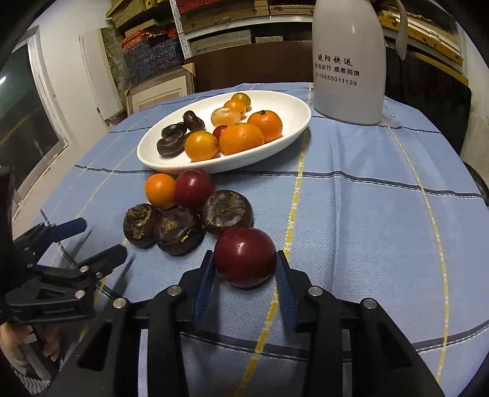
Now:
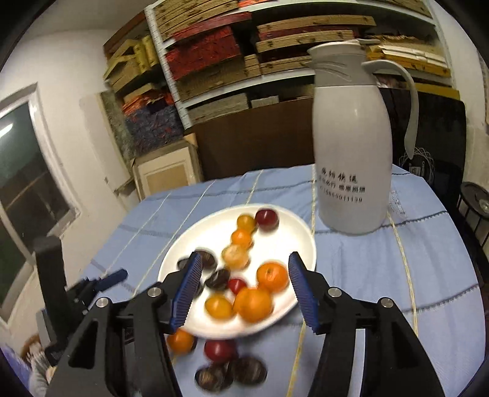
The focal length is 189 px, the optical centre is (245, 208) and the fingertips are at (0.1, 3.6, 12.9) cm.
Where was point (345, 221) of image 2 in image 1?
[340, 105]
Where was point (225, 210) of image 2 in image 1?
[218, 96]
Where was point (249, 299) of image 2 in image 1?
[238, 130]
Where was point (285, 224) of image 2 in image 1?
[280, 101]
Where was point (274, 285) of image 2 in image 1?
[266, 128]
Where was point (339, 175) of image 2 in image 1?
[334, 58]
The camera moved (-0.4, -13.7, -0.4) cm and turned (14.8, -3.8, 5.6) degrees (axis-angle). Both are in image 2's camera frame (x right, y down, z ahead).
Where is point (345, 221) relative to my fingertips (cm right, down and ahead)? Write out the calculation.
Match in image 1: (340, 105)
Lens distortion: too large to triangulate
Depth by eye ≈ 27.6 cm
Right of the camera ≈ 16.2 cm
Down from the camera ≈ 2.1 cm
Offset = (right, down, depth) - fingertips = (16.2, 2.1, 27.6) - (0.1, 3.6, 12.9) = (16.1, -1.5, 14.7) cm
Between the fingers? no
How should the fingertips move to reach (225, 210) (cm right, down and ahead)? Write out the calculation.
Match in image 1: (218, 96)
Lens distortion: too large to triangulate
Depth by eye ≈ 38.4 cm
Right of the camera ≈ -4.2 cm
Down from the camera ≈ 0.5 cm
Offset = (right, down, depth) - fingertips = (-4.2, 0.5, 38.4) - (0.1, 3.6, 12.9) = (-4.3, -3.1, 25.5) cm
Between the fingers? no
